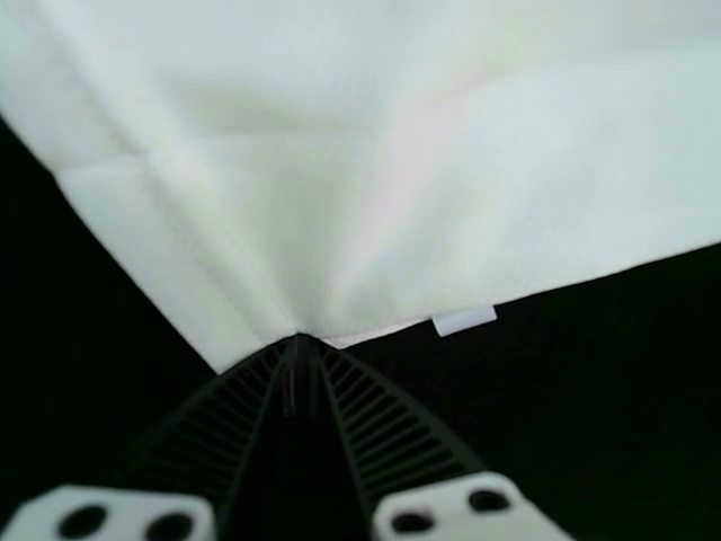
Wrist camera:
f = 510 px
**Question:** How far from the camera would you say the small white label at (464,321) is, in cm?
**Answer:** 15.2 centimeters

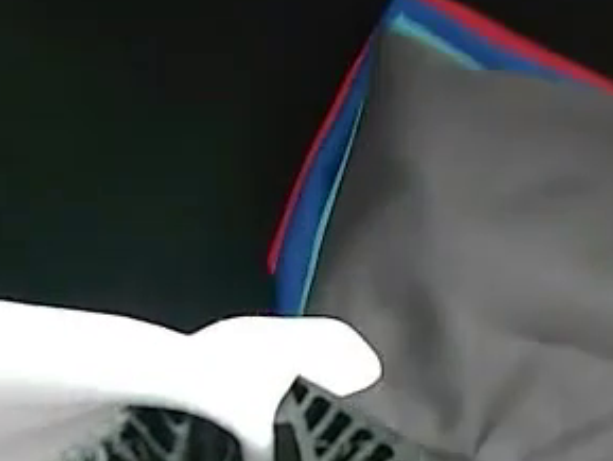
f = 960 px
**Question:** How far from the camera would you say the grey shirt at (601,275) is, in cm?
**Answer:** 31.5 centimeters

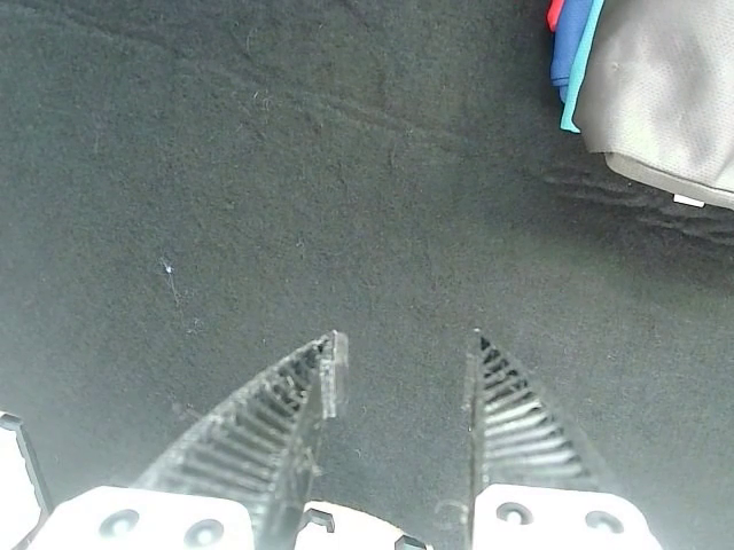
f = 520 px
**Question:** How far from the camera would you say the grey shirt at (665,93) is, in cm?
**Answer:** 19.0 centimeters

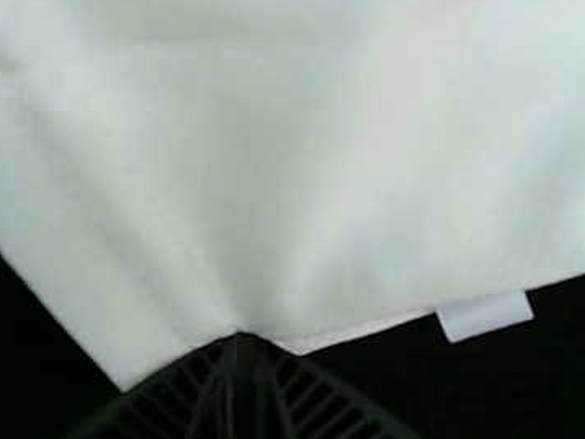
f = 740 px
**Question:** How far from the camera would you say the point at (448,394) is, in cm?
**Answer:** 15.0 centimeters

